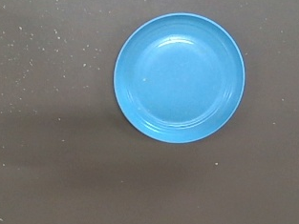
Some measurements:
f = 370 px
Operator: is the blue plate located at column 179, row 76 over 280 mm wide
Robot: Nope.
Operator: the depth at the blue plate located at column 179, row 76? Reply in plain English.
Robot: In this image, the depth of the blue plate located at column 179, row 76 is roughly 577 mm.
